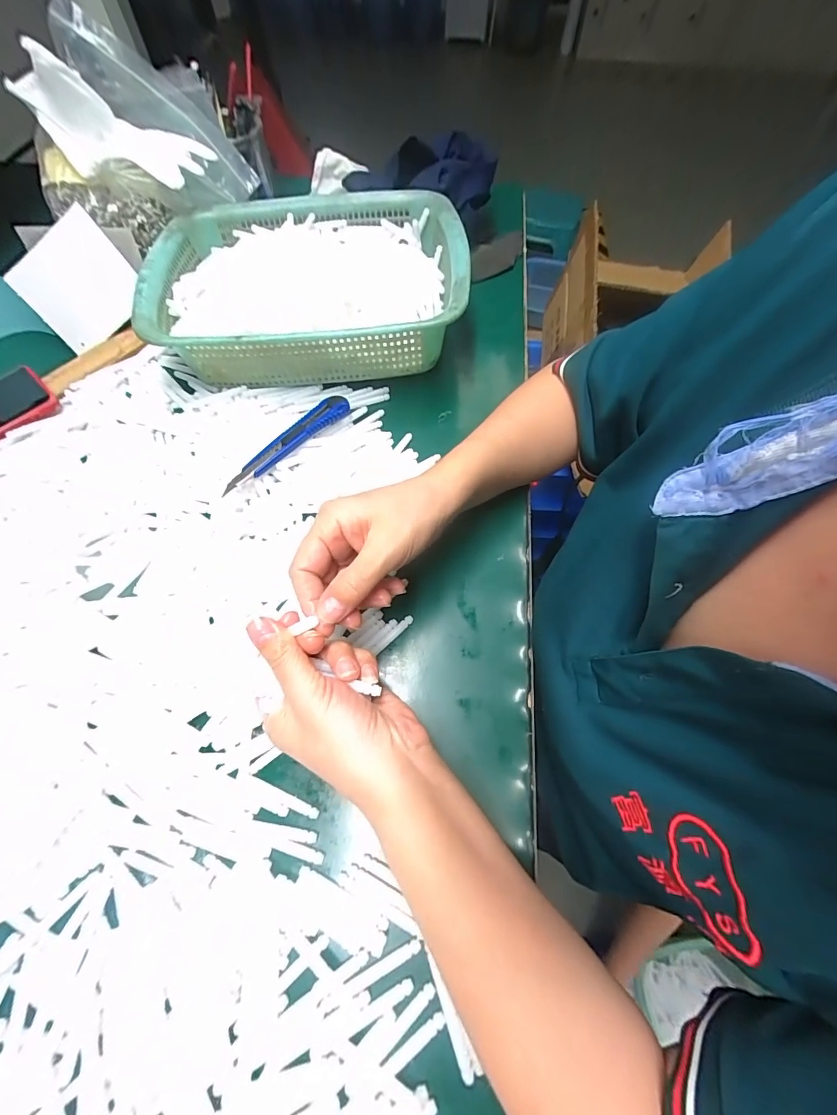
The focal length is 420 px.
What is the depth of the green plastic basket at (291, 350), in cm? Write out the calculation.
Edge pixels: (132, 302), (471, 285)
Real span ≈ 34.7 cm
Apparent span = √((471 − 132)² + (302 − 285)²) = 339 px
Depth = focal length × real span ÷ apparent span = 420 × 34.7 ÷ 339 = 43.0 cm
